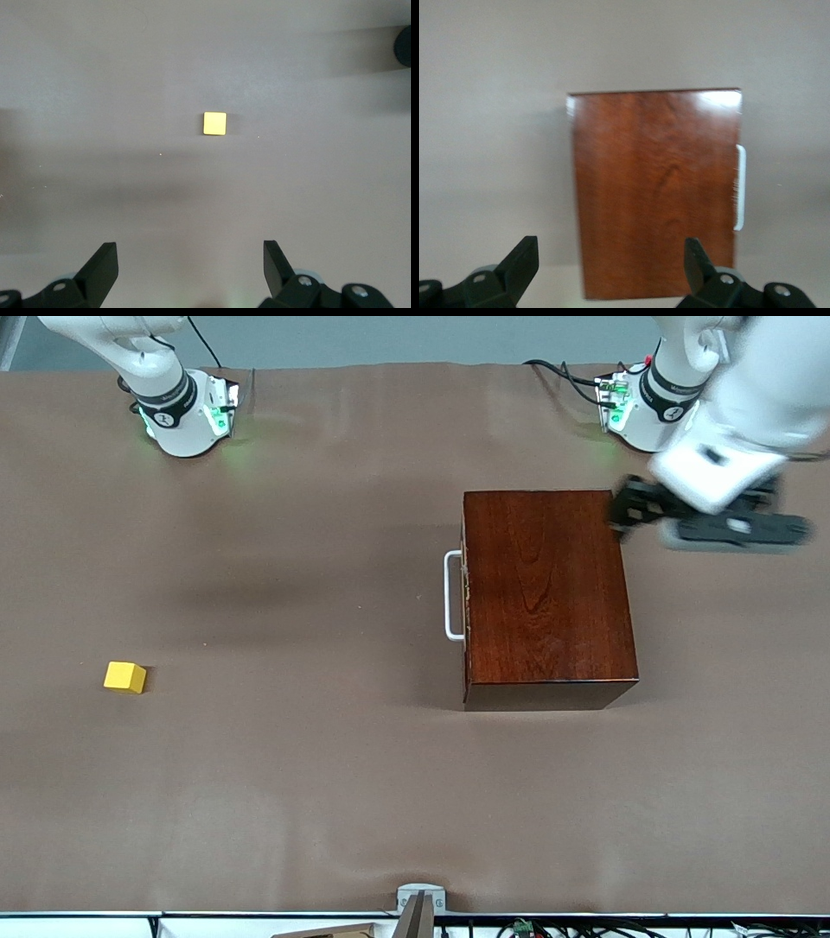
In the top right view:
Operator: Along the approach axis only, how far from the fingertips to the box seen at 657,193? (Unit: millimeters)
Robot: 228 millimeters from the fingertips.
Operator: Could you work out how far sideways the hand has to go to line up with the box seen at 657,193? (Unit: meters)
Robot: That's 0.059 meters to the right.
